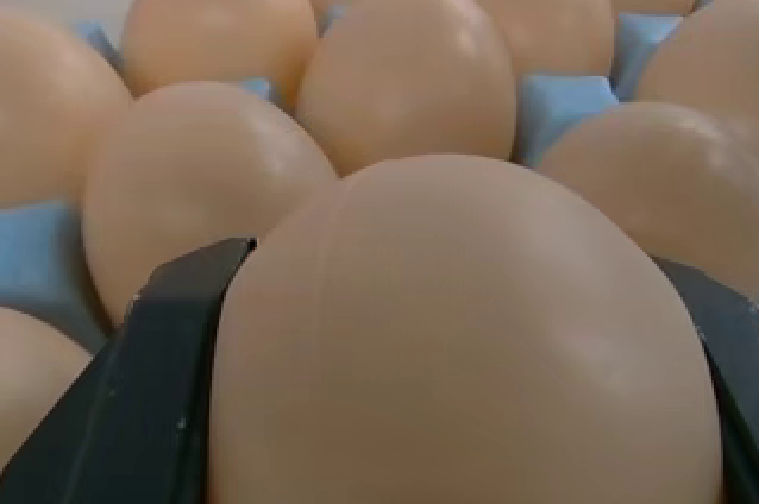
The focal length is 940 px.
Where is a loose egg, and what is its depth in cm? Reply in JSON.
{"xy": [460, 450], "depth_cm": 6.0}
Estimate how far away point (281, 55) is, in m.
0.18
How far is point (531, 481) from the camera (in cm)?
5.9
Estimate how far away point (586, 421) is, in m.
0.06
